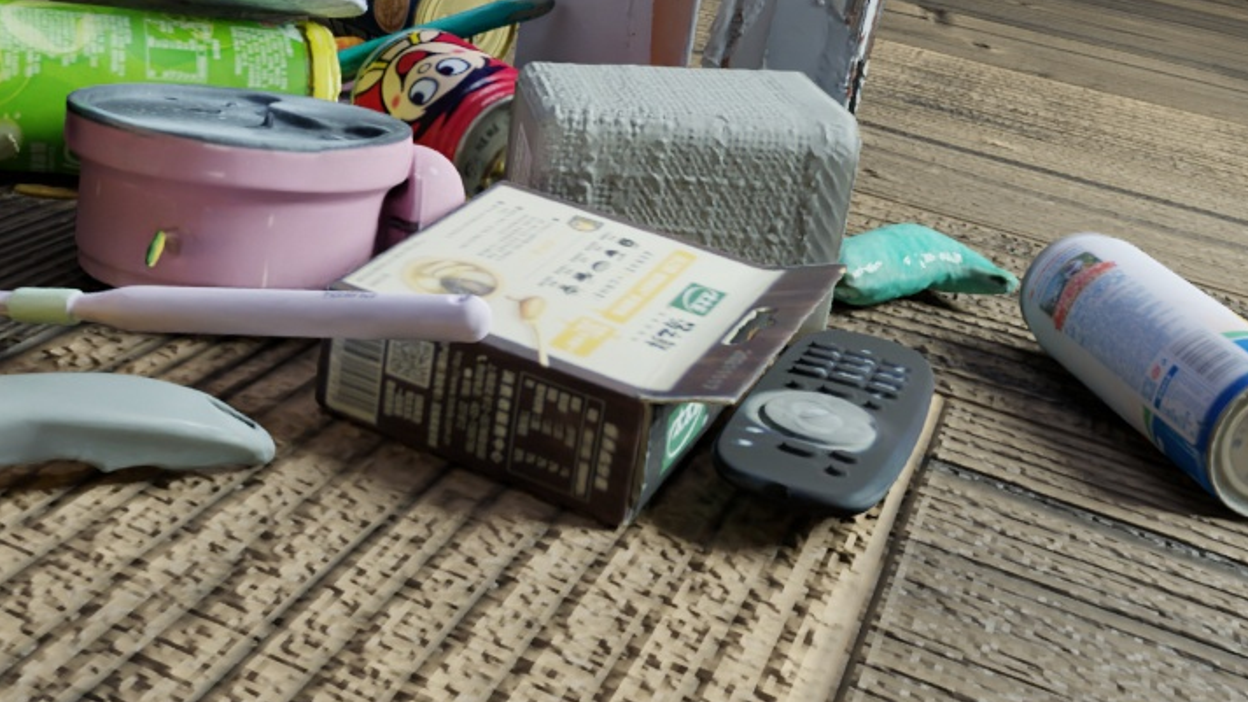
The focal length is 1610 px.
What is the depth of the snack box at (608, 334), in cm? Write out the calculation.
Edge pixels: (340, 283), (753, 384)
Actual span ≈ 13.0 cm
Span in the image = √((753 - 340)² + (384 - 283)²) = 425 px
Distance = focal length × actual span / span in the image = 1610 × 13.0 / 425 = 49.2 cm
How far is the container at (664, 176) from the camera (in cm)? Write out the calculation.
Edge pixels: (510, 133), (856, 178)
Actual span ≈ 13.2 cm
Span in the image = √((856 - 510)² + (178 - 133)²) = 349 px
Distance = focal length × actual span / span in the image = 1610 × 13.2 / 349 = 60.9 cm
